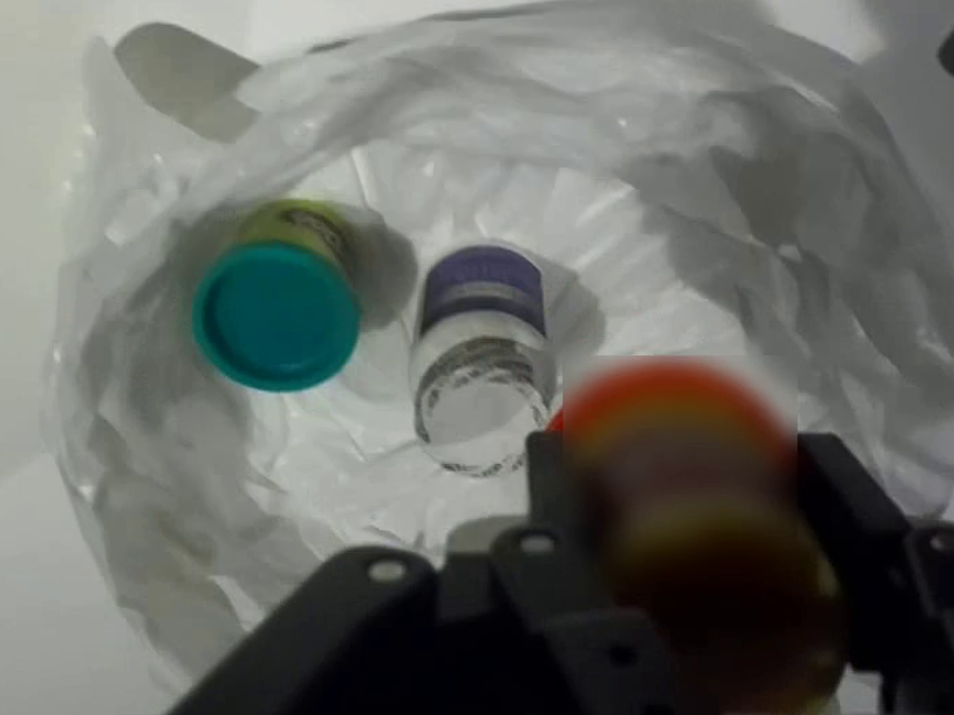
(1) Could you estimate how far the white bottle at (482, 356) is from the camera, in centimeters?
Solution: Roughly 28.8 cm.
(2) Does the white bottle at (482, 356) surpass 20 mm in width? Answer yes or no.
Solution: Yes.
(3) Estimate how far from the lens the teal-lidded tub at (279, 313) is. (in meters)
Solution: Roughly 0.307 m.
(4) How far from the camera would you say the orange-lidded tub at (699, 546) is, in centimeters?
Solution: Roughly 13.3 cm.
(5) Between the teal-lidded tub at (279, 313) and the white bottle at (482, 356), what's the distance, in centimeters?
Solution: Roughly 6.6 cm.
